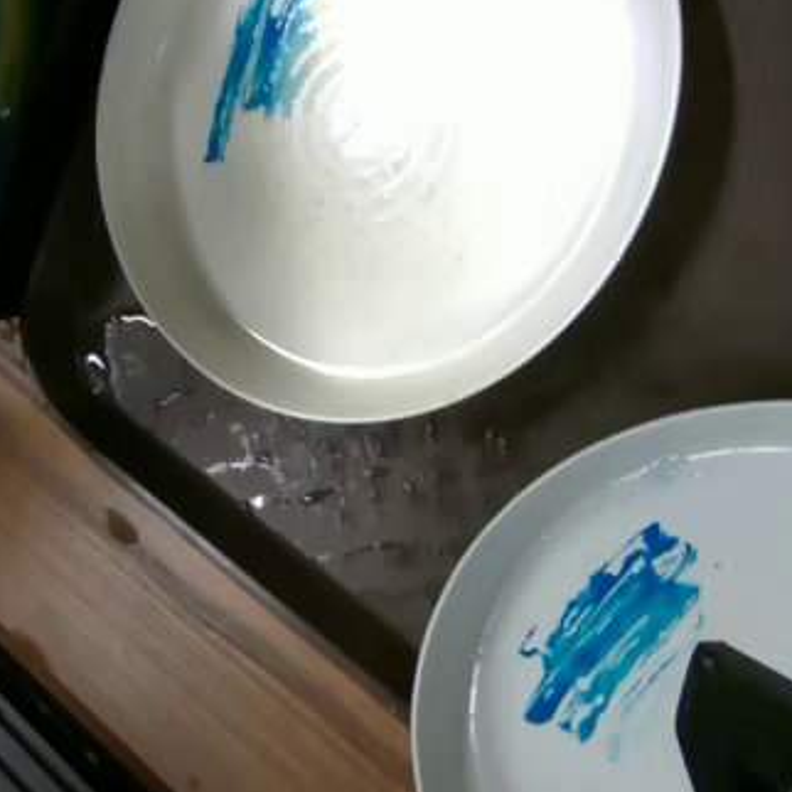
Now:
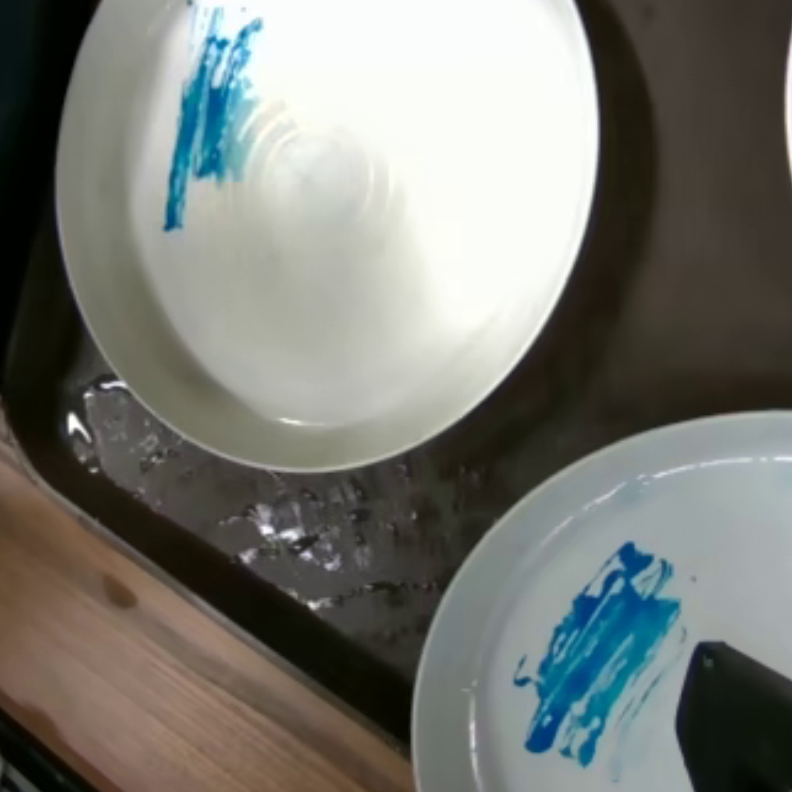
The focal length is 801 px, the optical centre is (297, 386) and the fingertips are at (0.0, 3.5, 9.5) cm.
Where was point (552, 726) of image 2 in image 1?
[554, 699]
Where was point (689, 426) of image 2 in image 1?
[733, 410]
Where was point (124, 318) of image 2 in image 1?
[154, 249]
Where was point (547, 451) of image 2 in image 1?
[579, 423]
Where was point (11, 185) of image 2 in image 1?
[46, 105]
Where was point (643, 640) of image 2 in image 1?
[657, 622]
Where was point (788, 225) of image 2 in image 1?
out of view
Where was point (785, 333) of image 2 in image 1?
out of view
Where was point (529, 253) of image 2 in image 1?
[584, 218]
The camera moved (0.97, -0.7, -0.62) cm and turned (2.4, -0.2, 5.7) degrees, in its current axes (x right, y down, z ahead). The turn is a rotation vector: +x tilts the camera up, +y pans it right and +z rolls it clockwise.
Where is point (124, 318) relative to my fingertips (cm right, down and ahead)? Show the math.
Match in image 1: (154, 249)
Lens distortion: small
Without the rotation = (154, 249) rotated by (-2.4, 0.2, -5.7) degrees = (147, 298)
Disparity in x = 147 − 124 = 23 px
Pixels from centre = 147 − 297 = -150 px
Depth = (focal length × move right − pixels from centre × move ahead) ÷ disparity = (801 × 0.97 − (-150) × (-0.62)) ÷ 23 = (776.97 − 93) ÷ 23 = 683.97 ÷ 23 = 29.7 cm
Right of the camera = (x − centre x) × depth ÷ focal length = (124 − 297) × 29.7 ÷ 801 = -6.4 cm
Down from the camera = (y − centre y) × depth ÷ focal length = (318 − 386) × 29.7 ÷ 801 = -2.5 cm
From the fingertips = (right, down, depth) − fingertips = (-6.4, -2.5, 29.7) − (0.0, 3.5, 9.5) = (-6.4, -6.0, 20.2) cm
Between the fingers? no
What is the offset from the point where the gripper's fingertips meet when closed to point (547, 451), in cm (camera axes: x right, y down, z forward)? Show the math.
Match in image 1: (579, 423)
Lens distortion: small
Without the rotation = (579, 423) rotated by (-2.4, 0.2, -5.7) degrees = (587, 428)
Disparity in x = 587 − 547 = 40 px
Pixels from centre = 587 − 297 = 290 px
Depth = (focal length × move right − pixels from centre × move ahead) ÷ disparity = (801 × 0.97 − 290 × (-0.62)) ÷ 40 = (776.97 − (-179.8)) ÷ 40 = 956.77 ÷ 40 = 23.9 cm
Right of the camera = (x − centre x) × depth ÷ focal length = (547 − 297) × 23.9 ÷ 801 = 7.5 cm
Down from the camera = (y − centre y) × depth ÷ focal length = (451 − 386) × 23.9 ÷ 801 = 1.9 cm
From the fingertips = (right, down, depth) − fingertips = (7.5, 1.9, 23.9) − (0.0, 3.5, 9.5) = (7.5, -1.6, 14.4) cm
Between the fingers? no
